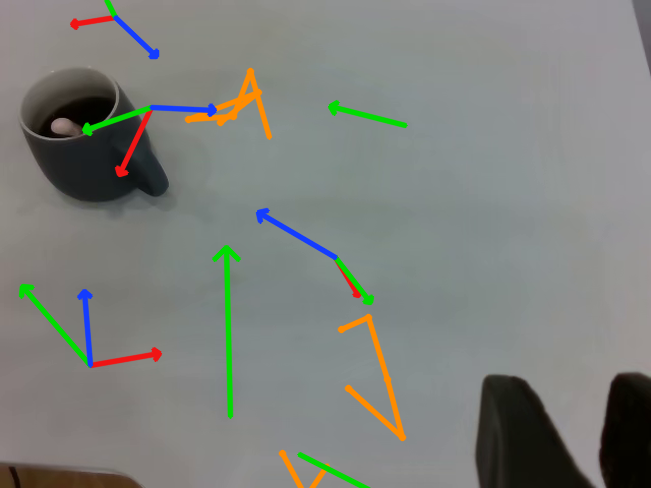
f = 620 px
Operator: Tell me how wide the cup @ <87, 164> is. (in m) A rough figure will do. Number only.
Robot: 0.09
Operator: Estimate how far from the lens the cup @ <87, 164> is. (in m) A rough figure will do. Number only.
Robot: 0.52
